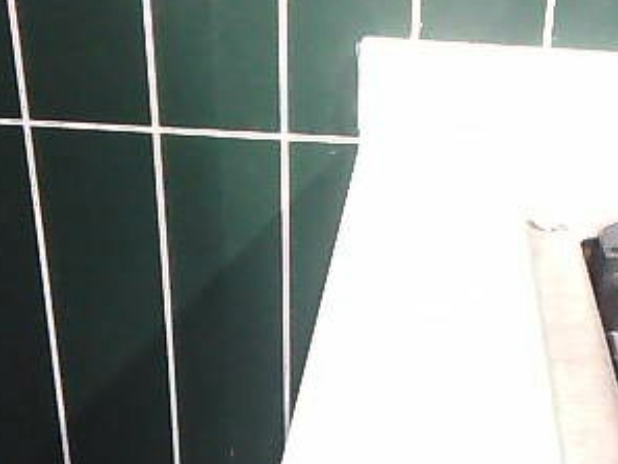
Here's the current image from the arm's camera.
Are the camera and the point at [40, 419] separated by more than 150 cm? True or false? false
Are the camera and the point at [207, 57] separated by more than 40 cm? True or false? true
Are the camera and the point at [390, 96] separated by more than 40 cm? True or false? true
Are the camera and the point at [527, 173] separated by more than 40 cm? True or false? true
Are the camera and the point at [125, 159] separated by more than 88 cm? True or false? false
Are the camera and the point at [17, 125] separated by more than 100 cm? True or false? false
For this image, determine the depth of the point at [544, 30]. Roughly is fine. 53 cm
